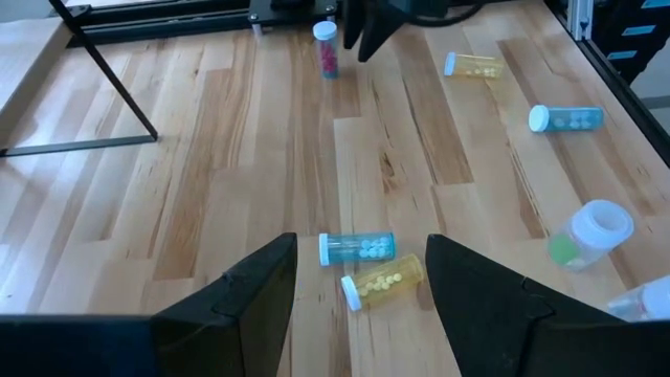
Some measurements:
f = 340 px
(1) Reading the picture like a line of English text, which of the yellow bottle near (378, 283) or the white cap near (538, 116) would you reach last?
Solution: The white cap.
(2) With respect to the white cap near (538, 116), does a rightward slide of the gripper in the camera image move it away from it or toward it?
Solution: Toward it.
